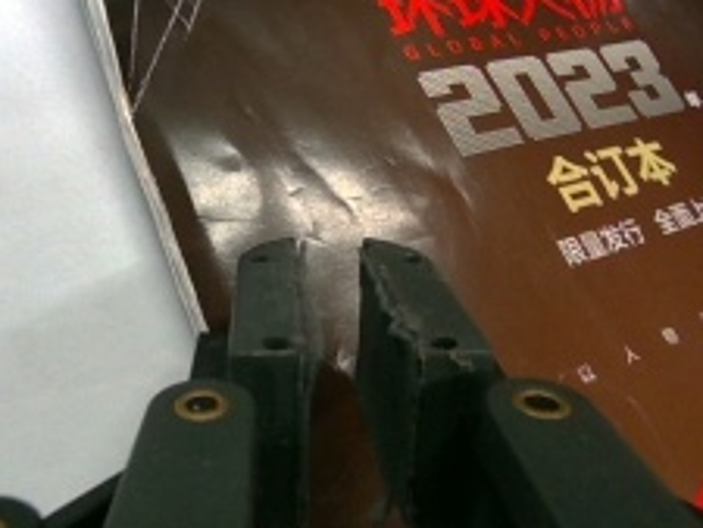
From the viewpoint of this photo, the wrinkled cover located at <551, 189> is 0.145 m away.
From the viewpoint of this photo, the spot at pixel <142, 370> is 0.108 m away.
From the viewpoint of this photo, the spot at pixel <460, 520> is 0.077 m away.
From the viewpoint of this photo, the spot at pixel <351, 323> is 0.102 m away.
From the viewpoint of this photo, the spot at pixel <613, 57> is 0.179 m away.
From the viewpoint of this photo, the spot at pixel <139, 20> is 0.116 m away.
